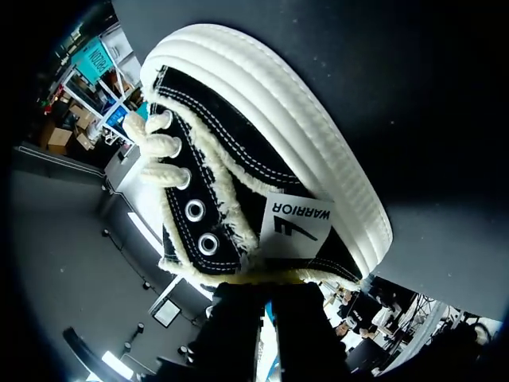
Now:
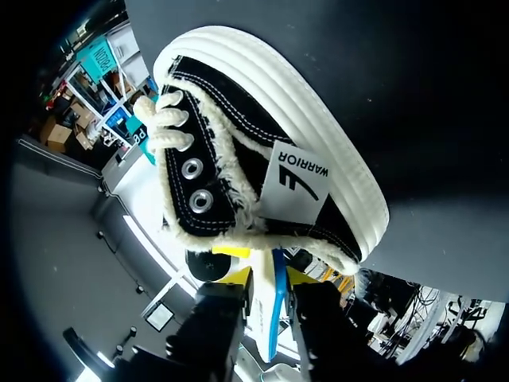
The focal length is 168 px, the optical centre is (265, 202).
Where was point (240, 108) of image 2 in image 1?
[238, 137]
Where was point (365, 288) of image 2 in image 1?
[370, 282]
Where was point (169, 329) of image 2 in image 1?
[176, 325]
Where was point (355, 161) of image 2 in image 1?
[364, 191]
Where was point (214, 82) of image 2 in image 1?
[205, 102]
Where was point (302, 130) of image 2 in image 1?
[309, 164]
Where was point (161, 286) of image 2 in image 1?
[167, 282]
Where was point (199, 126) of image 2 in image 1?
[194, 159]
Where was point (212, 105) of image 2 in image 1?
[206, 133]
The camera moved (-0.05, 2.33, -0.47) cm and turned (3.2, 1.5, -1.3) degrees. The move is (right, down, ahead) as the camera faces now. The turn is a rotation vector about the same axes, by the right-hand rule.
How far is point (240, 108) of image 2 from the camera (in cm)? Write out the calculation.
Same point in image 1: (238, 137)
Lens distortion: too large to triangulate
Estimated depth ≈ 7.7 cm
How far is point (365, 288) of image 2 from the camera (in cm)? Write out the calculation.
Same point in image 1: (370, 282)
Lens distortion: too large to triangulate
Estimated depth ≈ 111.7 cm
